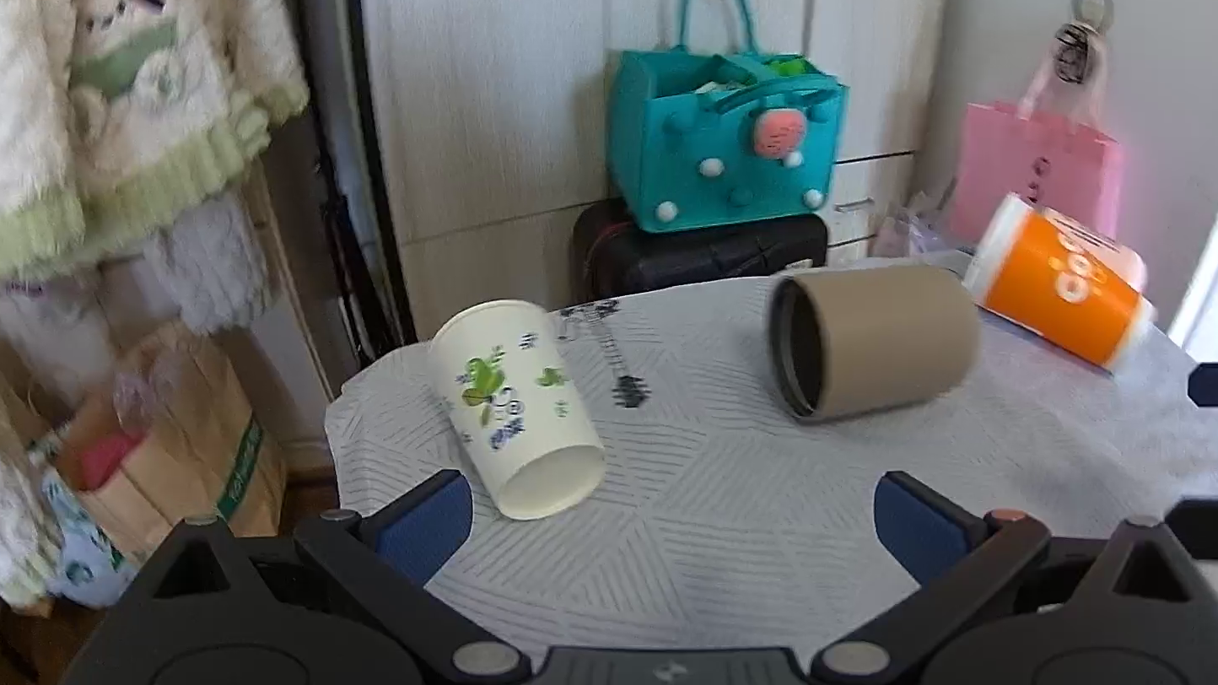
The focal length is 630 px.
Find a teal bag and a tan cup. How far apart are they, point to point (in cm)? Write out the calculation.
Teal bag: at (712, 141), depth: about 74.9 cm
Tan cup: at (891, 336), depth: about 29.6 cm
Gap in the image plane: about 24.1 cm
Depth gap = 74.9 - 29.6 = 45.3 cm
Distance = sqrt(gap in the image plane^2 + depth gap^2) = sqrt(24.1^2 + 45.3^2) = 51.3 cm
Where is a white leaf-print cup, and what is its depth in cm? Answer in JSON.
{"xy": [520, 419], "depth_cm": 24.8}
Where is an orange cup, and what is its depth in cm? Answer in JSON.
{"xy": [1036, 274], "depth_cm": 37.3}
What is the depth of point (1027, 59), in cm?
92.4
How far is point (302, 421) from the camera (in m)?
1.022
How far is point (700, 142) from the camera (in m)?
0.746
